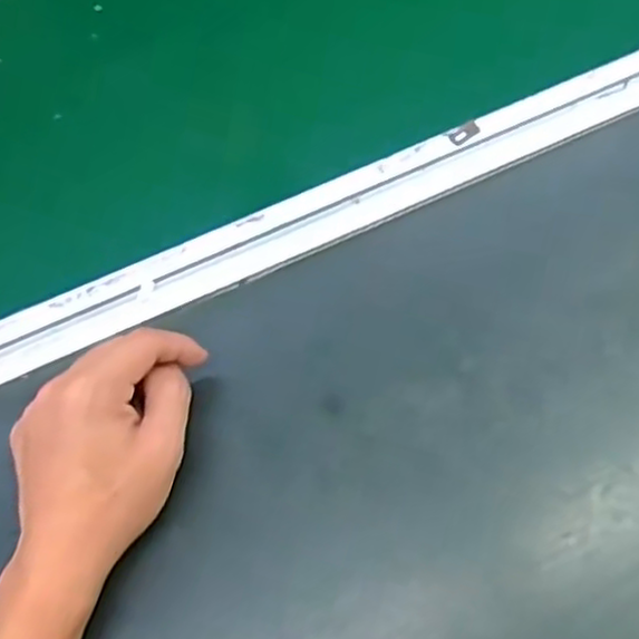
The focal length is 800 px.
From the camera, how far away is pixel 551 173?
0.51 metres

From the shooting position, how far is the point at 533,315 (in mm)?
462

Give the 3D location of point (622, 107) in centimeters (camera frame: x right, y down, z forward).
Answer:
(20.1, -14.1, 52.7)

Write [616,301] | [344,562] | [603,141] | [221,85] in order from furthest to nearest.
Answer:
1. [221,85]
2. [603,141]
3. [616,301]
4. [344,562]

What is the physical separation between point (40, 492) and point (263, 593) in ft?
0.40

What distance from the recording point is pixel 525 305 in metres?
0.46

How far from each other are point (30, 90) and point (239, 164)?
0.950ft

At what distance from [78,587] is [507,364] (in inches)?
9.80

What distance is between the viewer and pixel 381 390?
1.449 feet

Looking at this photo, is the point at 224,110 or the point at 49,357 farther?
the point at 224,110

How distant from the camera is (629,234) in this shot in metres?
0.48

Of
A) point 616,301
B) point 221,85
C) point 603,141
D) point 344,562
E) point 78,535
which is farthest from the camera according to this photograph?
point 221,85

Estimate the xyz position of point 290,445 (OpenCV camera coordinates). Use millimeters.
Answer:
(-16, 66, 430)

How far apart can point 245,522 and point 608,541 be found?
0.598 feet

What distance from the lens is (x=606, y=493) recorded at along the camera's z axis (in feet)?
1.38

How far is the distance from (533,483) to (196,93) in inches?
23.16

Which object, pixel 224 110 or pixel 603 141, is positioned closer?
pixel 603 141

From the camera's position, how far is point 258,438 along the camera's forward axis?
1.421ft

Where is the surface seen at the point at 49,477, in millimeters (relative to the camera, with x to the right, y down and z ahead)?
(-127, 74, 379)

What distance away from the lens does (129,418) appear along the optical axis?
15.32 inches

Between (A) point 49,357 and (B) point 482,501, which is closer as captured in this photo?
(B) point 482,501

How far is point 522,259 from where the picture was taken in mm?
478

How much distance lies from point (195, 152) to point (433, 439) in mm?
566
